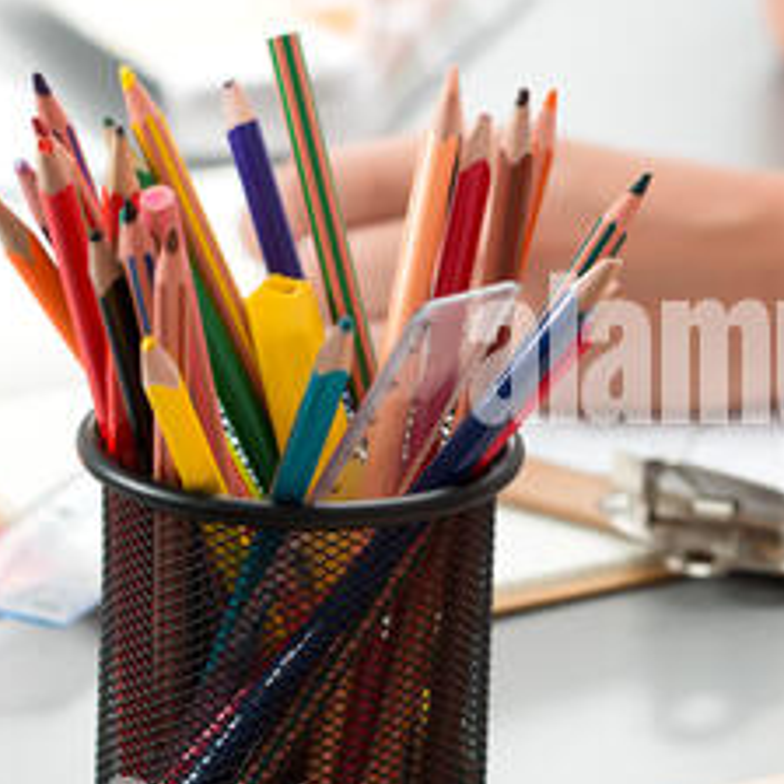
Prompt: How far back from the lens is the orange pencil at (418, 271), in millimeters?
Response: 776 millimeters

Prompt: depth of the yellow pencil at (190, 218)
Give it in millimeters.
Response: 758 millimeters

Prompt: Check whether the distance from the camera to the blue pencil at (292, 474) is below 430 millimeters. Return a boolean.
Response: false

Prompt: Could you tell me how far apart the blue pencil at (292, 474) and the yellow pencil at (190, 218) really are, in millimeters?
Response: 64 millimeters

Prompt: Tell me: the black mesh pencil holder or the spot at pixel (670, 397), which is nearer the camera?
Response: the black mesh pencil holder

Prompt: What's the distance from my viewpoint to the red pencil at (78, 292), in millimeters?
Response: 742 millimeters

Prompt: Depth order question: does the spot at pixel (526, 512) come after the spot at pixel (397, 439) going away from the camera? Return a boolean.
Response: true

